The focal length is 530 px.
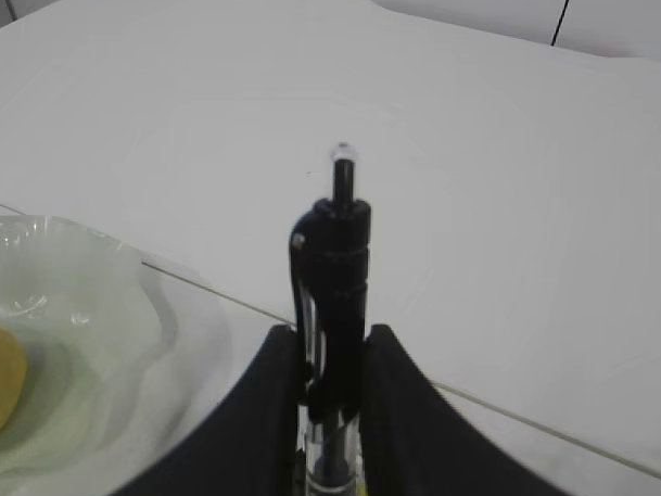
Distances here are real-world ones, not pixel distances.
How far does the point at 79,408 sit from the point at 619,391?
0.36 m

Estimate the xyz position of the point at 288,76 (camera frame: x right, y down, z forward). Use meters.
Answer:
(-0.053, -0.215, 0.662)

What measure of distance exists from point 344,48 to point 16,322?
52.4 cm

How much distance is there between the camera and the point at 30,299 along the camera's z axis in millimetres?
400

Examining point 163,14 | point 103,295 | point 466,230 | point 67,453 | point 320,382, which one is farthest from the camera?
point 163,14

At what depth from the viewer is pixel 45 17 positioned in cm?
76.9

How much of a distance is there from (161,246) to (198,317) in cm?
8.5

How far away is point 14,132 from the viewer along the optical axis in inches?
22.34

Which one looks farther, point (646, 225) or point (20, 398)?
point (646, 225)

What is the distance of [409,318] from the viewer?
1.332 ft

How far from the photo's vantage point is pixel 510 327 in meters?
0.40

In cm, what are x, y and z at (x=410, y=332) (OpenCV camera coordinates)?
(6.0, 6.3, 39.7)

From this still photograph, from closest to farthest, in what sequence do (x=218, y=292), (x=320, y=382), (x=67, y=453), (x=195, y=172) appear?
(x=320, y=382)
(x=67, y=453)
(x=218, y=292)
(x=195, y=172)

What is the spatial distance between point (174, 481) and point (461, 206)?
1.506ft

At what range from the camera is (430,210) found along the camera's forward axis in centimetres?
49.3

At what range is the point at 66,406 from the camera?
0.35 meters

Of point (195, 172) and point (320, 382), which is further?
point (195, 172)

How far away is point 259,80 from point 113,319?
388mm

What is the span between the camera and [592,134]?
1.913ft

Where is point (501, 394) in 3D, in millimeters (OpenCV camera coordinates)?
(115, 98, 363)

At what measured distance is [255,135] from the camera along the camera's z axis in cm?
57.3

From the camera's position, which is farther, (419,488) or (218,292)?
(218,292)

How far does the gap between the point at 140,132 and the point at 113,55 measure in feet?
0.63
